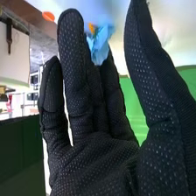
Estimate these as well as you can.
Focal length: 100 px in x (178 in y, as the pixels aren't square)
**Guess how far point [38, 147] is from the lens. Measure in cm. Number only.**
56.7

